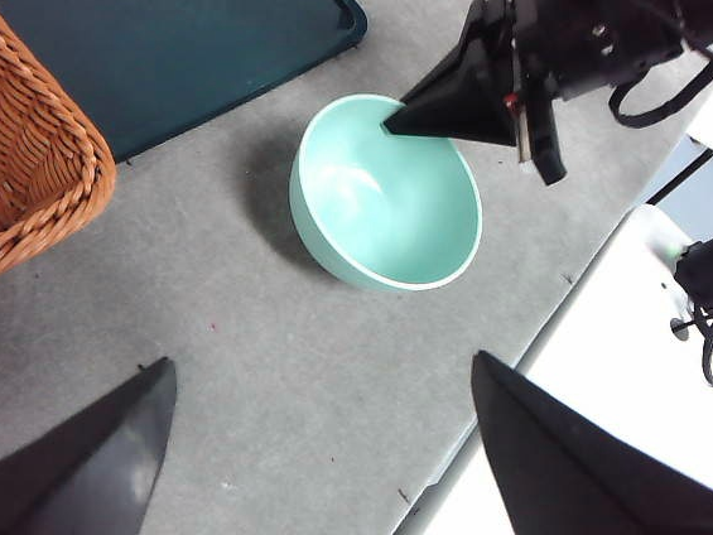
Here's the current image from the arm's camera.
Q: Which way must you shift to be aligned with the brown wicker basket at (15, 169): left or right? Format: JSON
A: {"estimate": "left"}
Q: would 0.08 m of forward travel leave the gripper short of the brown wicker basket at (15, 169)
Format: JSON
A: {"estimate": true}
